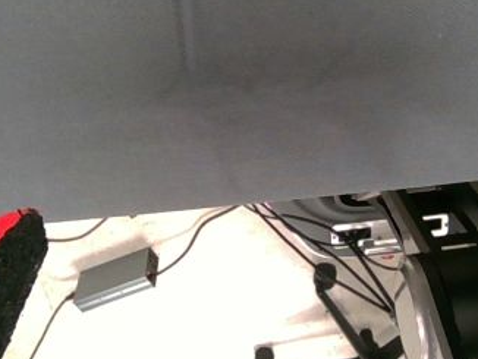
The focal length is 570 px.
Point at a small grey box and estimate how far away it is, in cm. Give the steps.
Position in the image: (129, 274)
Endpoints: (76, 293), (157, 264)
Size in the image = √((157 - 76)² + (293 - 264)²) = 86 px
True size ≈ 21.7 cm
Depth = focal length · true size / size in the image = 570 · 21.7 / 86 = 143.8 cm
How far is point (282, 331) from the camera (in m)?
1.633
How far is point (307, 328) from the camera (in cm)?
163.5
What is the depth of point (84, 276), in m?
1.442
